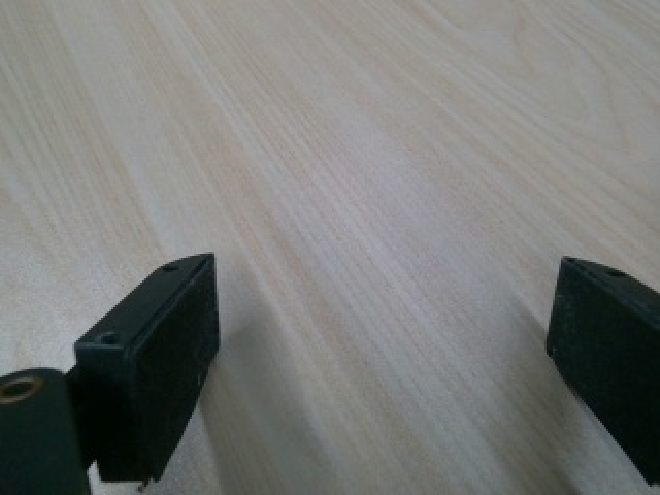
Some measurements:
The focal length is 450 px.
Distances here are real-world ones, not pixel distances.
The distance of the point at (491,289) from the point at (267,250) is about 0.06 metres.
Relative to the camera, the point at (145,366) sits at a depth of 0.06 metres.
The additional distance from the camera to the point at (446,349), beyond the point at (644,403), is 0.04 metres.
